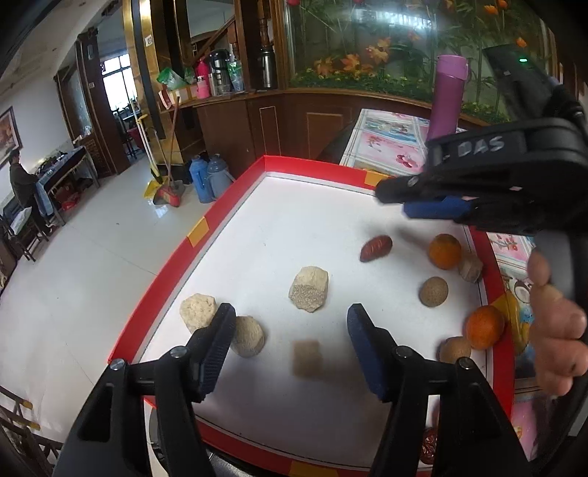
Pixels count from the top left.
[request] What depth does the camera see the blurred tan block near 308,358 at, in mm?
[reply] 128 millimeters
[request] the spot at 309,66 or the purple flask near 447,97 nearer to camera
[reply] The purple flask near 447,97
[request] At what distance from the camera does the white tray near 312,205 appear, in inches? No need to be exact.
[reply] 9 inches
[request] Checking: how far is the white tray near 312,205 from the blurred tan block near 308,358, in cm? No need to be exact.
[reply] 15 centimeters
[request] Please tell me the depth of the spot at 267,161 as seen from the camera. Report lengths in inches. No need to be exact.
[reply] 10 inches
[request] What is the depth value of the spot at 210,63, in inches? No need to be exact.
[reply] 47 inches
